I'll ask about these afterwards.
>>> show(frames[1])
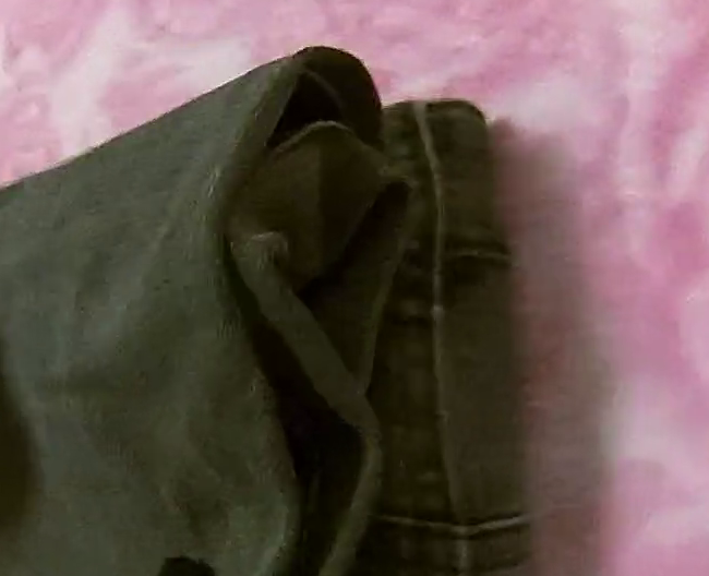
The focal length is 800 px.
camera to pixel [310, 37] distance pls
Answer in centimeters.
22.9
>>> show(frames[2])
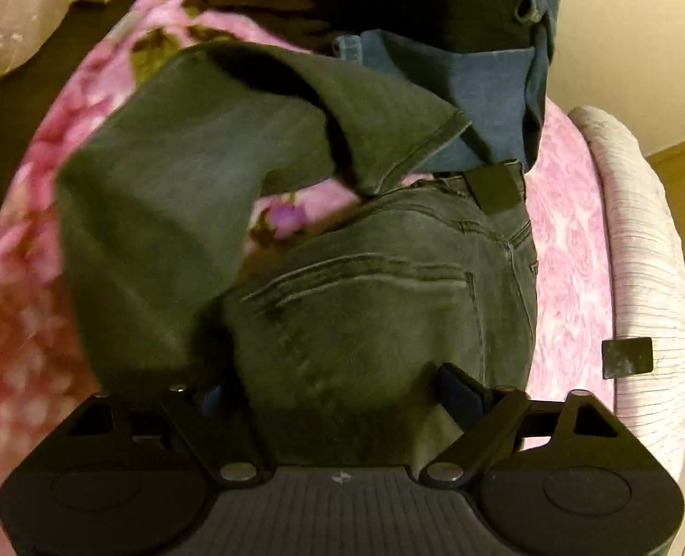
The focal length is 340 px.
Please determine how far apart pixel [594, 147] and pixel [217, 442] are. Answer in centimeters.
100.5
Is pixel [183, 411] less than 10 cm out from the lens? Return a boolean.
true
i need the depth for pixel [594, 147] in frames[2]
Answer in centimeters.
68.5
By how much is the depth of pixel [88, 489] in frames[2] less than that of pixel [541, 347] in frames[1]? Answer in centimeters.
12.1
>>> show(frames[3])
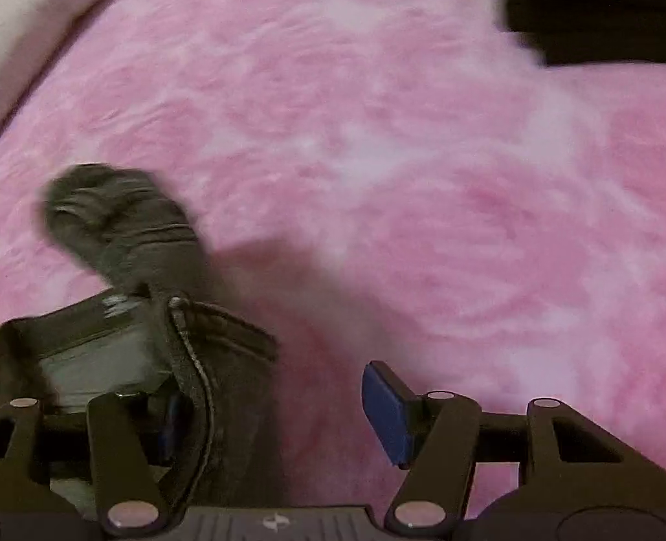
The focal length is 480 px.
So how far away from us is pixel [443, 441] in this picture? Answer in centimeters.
8.0
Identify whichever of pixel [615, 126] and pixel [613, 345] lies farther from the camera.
pixel [615, 126]
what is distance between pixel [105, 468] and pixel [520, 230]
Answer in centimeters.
17.3
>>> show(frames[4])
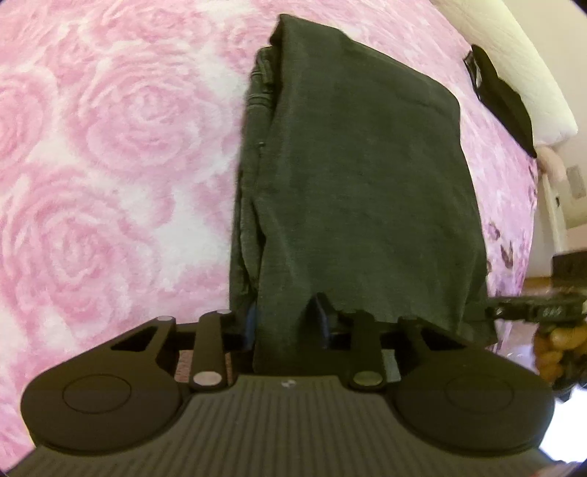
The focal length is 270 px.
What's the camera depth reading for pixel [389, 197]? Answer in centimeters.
20.7
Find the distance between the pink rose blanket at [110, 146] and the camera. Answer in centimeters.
14.3
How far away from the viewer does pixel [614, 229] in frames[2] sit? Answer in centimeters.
59.9
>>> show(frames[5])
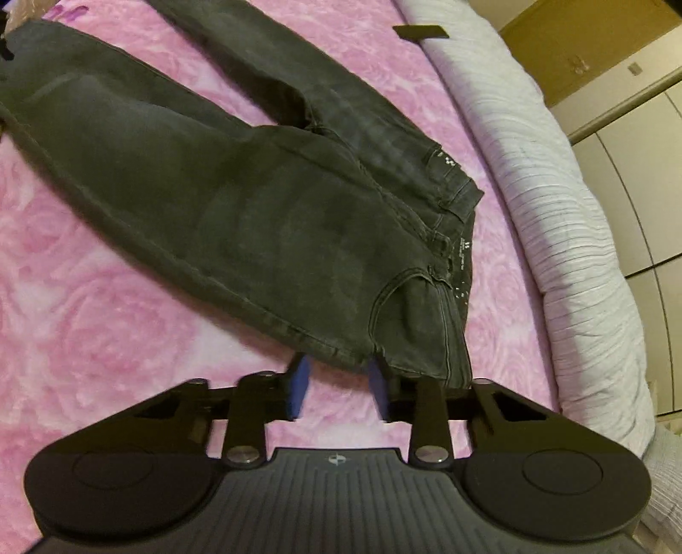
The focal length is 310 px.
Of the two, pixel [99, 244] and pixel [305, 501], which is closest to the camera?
pixel [305, 501]
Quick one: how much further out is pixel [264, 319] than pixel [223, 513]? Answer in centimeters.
15.7
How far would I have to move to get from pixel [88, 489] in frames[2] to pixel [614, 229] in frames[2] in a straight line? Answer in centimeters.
88.0
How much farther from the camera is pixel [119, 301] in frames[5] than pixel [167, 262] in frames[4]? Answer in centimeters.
3.6
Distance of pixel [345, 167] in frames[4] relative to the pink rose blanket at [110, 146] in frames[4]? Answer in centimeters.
16.7
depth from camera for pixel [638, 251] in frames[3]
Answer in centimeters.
16.4
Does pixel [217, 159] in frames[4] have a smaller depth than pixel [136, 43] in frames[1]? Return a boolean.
true
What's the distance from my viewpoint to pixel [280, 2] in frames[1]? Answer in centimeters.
24.1
